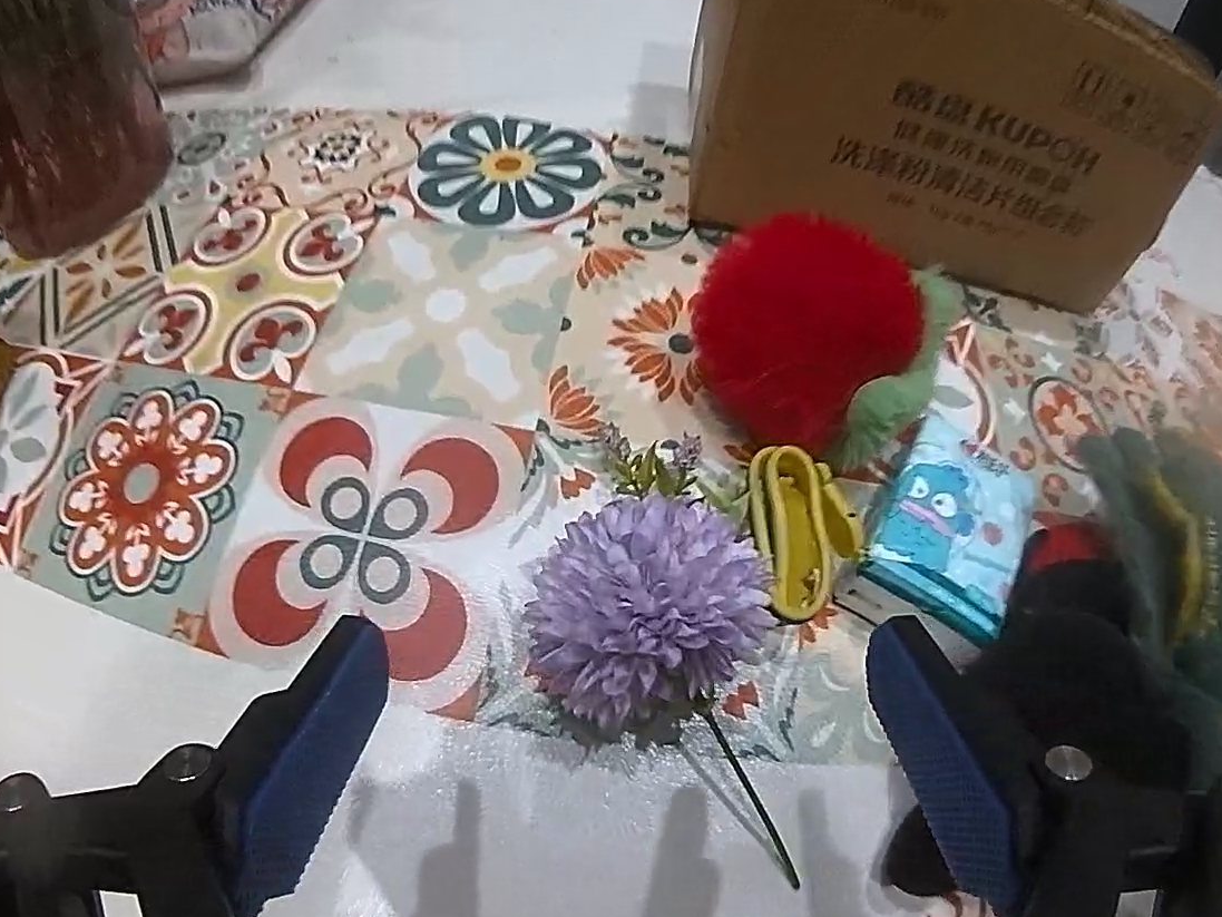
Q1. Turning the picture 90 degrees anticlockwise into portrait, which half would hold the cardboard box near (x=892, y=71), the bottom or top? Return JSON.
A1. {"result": "top"}

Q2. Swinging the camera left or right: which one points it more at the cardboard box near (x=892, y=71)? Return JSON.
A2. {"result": "right"}

